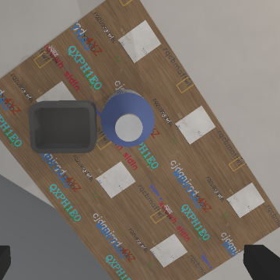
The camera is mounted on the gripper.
Q1. Of the bottle at pixel (128, 121) and the tray at pixel (63, 126), which is a longer way from the camera?
Options: the tray | the bottle
A1. the tray

Q2. Give me the range from the camera to the spot at pixel (2, 133).
Options: 1162 millimeters | 265 millimeters | 2435 millimeters | 555 millimeters
A2. 555 millimeters

Q3. what is distance between the spot at pixel (104, 43) and the tray at pixel (63, 126)
Options: 309 millimeters | 154 millimeters
A3. 154 millimeters

Q4. distance from the bottle at pixel (128, 121) to the spot at pixel (241, 100)?
Options: 145 millimeters | 287 millimeters
A4. 287 millimeters

Q5. depth from camera for the spot at pixel (58, 16)
Options: 526 millimeters | 270 millimeters
A5. 526 millimeters

Q6. If you measured straight from the spot at pixel (58, 16) to the spot at pixel (2, 133) with a ruler, what would you get?
Options: 933 millimeters | 1945 millimeters | 215 millimeters | 448 millimeters
A6. 215 millimeters

Q7. How distant is the spot at pixel (242, 28) from the spot at pixel (29, 152)?
Options: 415 millimeters | 727 millimeters
A7. 415 millimeters

Q8. Give me the range from the camera to the spot at pixel (164, 199).
Options: 851 millimeters | 1220 millimeters | 415 millimeters | 594 millimeters
A8. 594 millimeters

